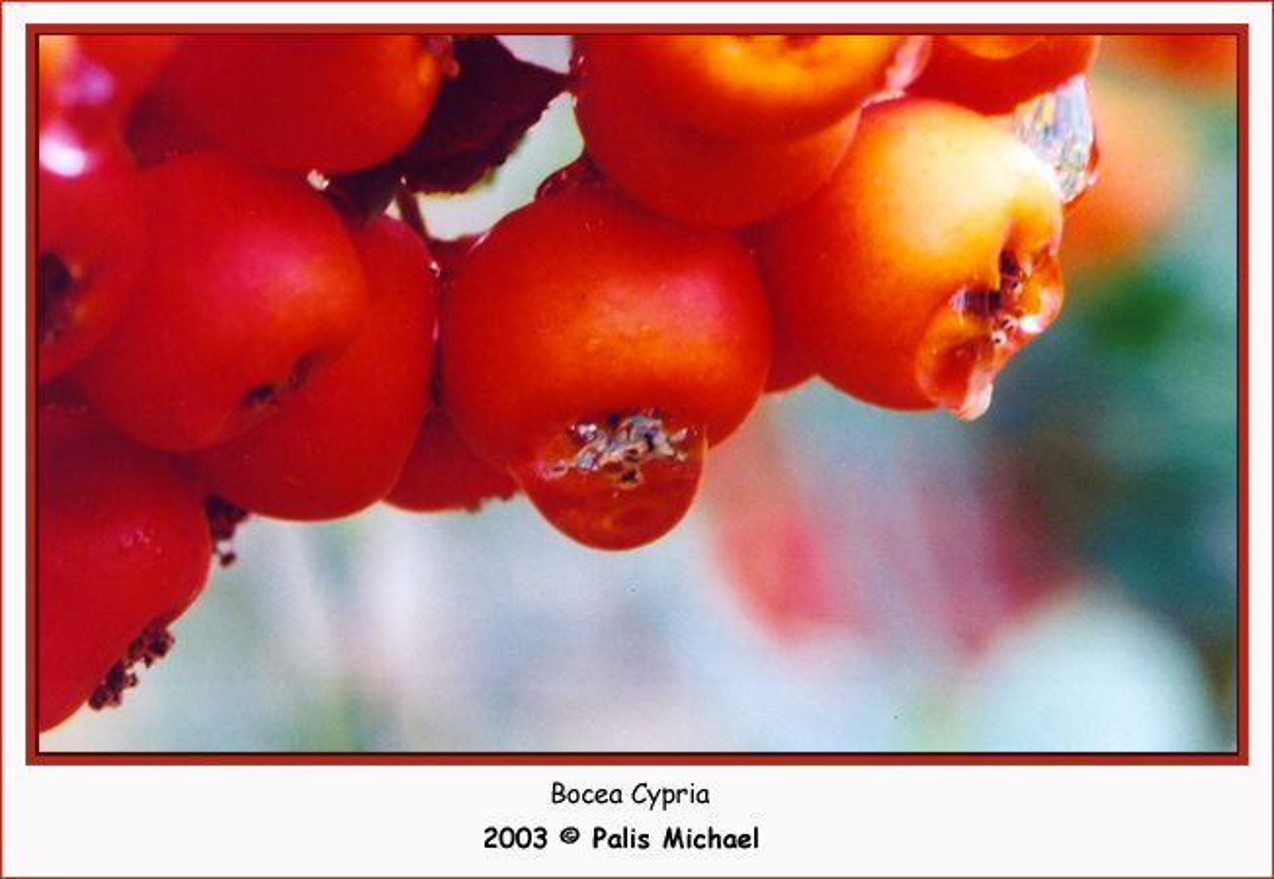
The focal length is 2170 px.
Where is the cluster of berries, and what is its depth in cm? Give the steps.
Position in the image: (522, 323)
Edges: (45, 377), (1085, 159)
Span in the image = √((1085 - 45)² + (377 - 159)²) = 1063 px
True span ≈ 2.8 cm
Distance from the camera = focal length × true span / span in the image = 2170 × 2.8 / 1063 = 5.7 cm
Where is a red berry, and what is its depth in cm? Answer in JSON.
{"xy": [604, 360], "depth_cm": 5.7}
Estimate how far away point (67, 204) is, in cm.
5.2
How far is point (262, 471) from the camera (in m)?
0.059
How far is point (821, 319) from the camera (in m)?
0.059
